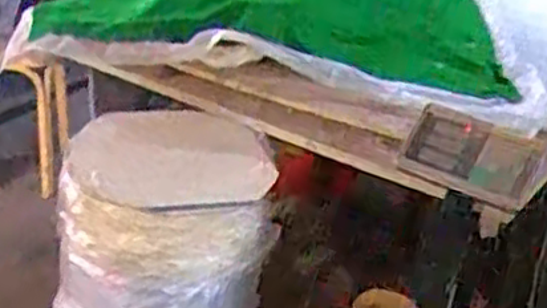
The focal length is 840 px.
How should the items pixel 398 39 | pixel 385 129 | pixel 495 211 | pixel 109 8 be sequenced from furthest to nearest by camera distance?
pixel 398 39
pixel 109 8
pixel 385 129
pixel 495 211

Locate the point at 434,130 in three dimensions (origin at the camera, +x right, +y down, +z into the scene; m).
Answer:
(0.341, -0.049, 1.783)

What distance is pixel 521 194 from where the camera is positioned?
1516mm

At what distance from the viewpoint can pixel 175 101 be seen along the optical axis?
2.199 meters

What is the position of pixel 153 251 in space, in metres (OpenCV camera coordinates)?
(-0.241, 0.196, 1.691)

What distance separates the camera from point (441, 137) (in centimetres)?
175.4

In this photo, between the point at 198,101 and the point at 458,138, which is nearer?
the point at 458,138

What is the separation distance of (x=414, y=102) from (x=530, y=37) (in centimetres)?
87.8

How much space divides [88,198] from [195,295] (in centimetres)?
29.7

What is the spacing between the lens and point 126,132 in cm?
197.8

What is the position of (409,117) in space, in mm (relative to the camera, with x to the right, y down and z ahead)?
(302, -81, 1875)

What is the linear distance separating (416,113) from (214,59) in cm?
53.0

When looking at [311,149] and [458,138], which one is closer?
[458,138]

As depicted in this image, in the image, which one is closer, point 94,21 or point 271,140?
point 271,140

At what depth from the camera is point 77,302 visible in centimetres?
183.4

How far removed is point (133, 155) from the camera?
1.927 m

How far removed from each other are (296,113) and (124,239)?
520 mm

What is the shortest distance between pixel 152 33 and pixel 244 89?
13.66 inches

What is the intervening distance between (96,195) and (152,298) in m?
0.237

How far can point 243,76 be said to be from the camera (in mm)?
2045

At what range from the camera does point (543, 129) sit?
6.307 ft

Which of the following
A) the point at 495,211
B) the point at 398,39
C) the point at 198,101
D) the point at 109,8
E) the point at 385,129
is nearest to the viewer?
the point at 495,211

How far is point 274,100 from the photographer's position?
2.009 metres
